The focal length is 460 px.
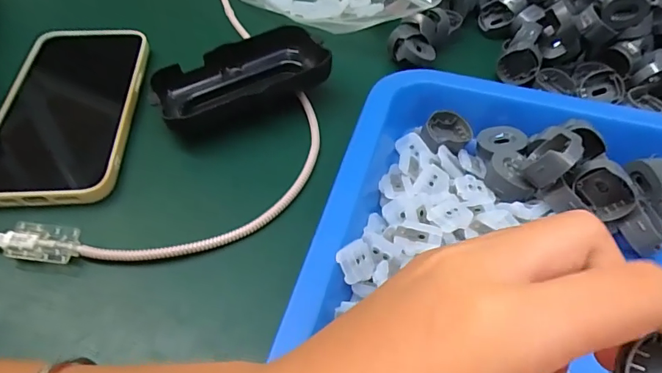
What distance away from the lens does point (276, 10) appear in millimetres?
372

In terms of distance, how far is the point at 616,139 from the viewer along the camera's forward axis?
0.27 m

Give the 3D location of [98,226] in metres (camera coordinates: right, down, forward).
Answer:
(-0.116, 0.020, 0.233)

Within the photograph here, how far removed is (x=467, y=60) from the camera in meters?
0.37

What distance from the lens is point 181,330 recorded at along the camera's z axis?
20.6cm

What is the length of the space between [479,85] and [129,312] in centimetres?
22.9

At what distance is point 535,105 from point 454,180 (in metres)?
0.08

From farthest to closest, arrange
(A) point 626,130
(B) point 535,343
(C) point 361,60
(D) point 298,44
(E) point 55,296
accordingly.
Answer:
1. (C) point 361,60
2. (D) point 298,44
3. (A) point 626,130
4. (E) point 55,296
5. (B) point 535,343

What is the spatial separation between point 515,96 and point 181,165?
205 mm

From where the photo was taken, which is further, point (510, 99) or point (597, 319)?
point (510, 99)

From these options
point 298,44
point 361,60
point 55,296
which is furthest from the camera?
point 361,60

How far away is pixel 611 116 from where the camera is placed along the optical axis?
27.2 cm

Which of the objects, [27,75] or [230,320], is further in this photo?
[27,75]

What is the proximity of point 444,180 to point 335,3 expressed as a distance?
199 millimetres

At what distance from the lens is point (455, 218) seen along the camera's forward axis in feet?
0.74

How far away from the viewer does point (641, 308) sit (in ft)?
0.35

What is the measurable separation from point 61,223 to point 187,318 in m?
0.08

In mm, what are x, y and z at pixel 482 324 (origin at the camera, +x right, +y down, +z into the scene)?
(34, 31, 105)

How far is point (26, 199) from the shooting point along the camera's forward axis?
0.780ft

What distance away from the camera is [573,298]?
0.348ft

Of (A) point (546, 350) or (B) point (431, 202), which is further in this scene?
(B) point (431, 202)

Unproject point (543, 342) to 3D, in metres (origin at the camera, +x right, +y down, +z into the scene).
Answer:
(0.047, 0.034, 0.103)
